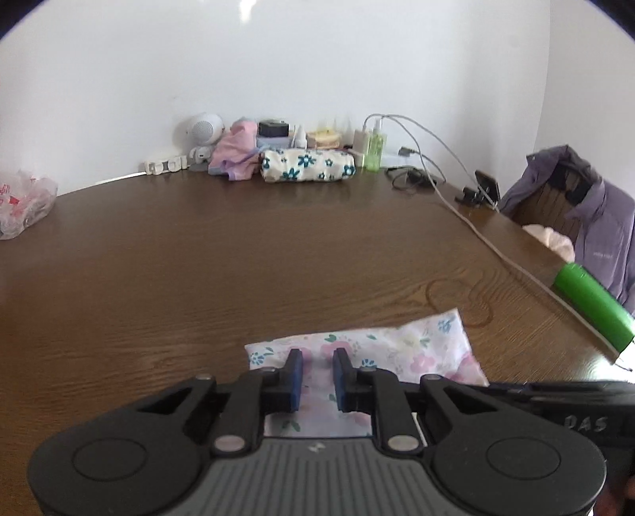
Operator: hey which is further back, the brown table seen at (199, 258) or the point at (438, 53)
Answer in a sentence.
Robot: The farther one is the point at (438, 53).
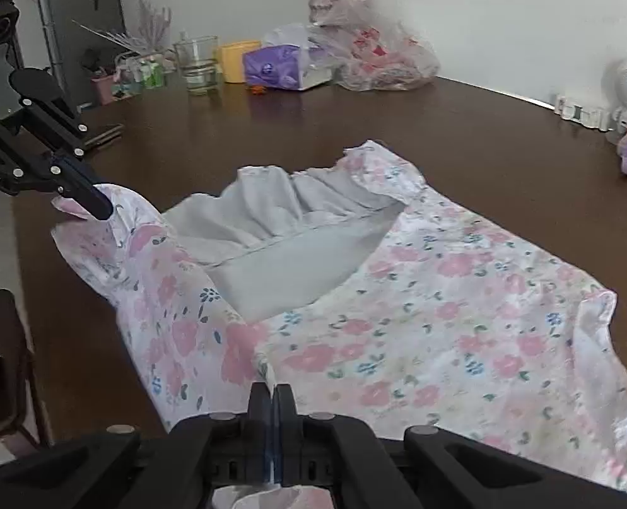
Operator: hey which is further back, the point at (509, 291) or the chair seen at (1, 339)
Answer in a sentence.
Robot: The farther one is the chair seen at (1, 339).
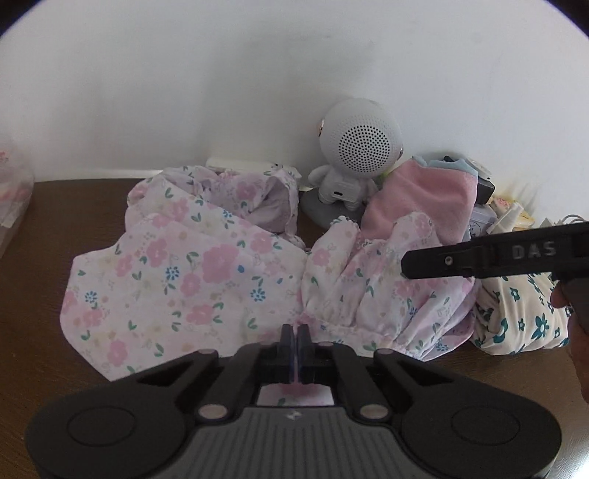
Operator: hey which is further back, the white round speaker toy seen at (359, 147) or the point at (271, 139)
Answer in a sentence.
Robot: The farther one is the point at (271, 139).
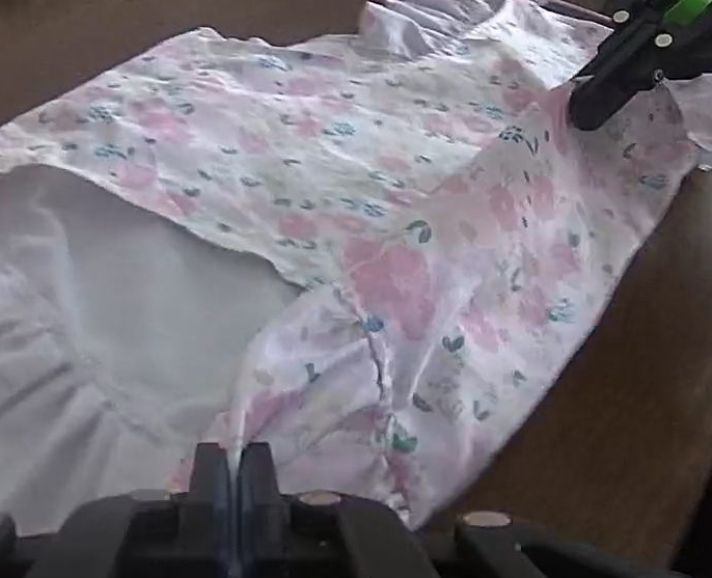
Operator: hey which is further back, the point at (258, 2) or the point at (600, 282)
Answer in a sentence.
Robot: The farther one is the point at (258, 2).
